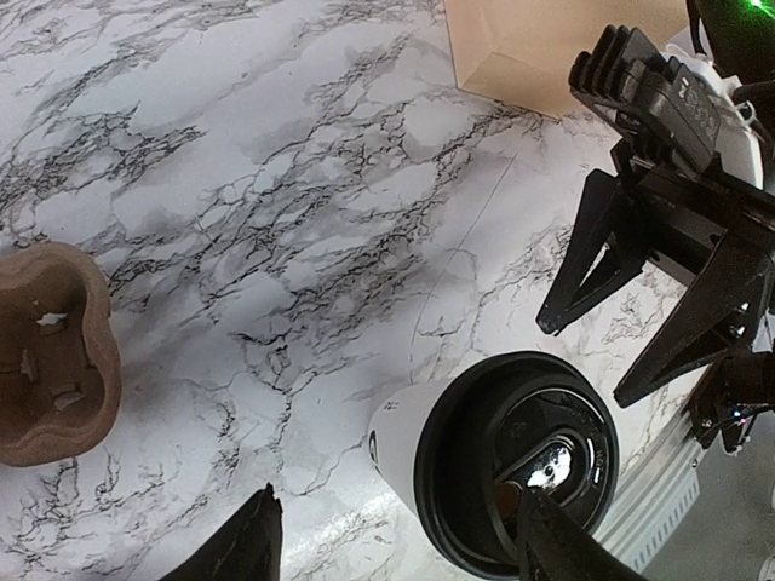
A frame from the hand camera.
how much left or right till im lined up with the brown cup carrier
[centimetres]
Left: 19.1 centimeters
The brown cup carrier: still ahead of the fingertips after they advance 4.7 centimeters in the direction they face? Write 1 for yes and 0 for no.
1
